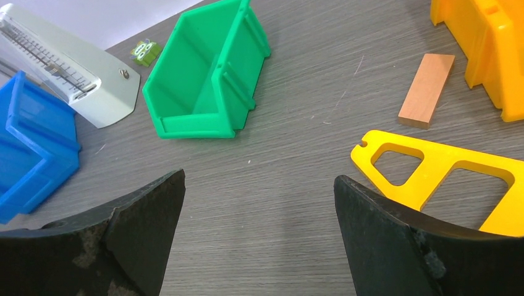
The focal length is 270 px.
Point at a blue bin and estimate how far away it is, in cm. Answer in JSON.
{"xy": [39, 144], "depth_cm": 40.6}
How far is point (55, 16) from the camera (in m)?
0.635
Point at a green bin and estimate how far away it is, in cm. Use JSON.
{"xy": [201, 83], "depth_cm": 40.7}
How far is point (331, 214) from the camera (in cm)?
23.8
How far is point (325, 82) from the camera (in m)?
0.310
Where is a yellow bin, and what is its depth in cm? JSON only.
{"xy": [484, 21], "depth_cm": 18.0}
